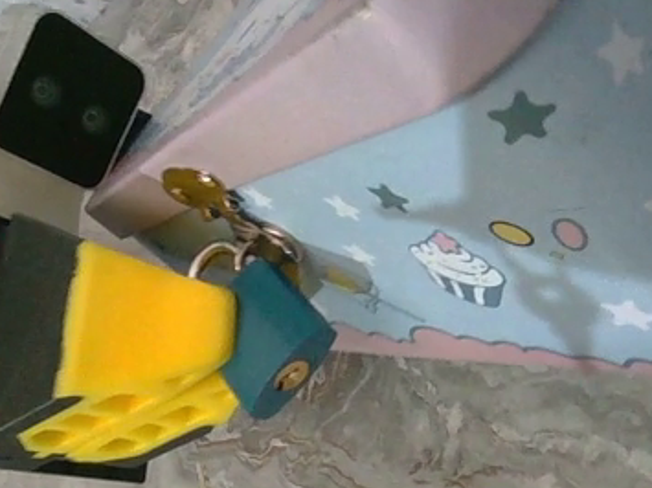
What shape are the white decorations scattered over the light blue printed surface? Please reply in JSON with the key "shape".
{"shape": "star"}
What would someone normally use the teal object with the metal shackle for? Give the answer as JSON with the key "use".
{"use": "locking something shut"}
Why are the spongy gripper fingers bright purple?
The spongy gripper fingers are actually yellow, not purple.
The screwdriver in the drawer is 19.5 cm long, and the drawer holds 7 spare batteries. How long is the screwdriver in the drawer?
The screwdriver in the drawer is 19.5 cm long.
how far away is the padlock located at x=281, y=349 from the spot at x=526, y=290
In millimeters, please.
Approx. 48 millimeters
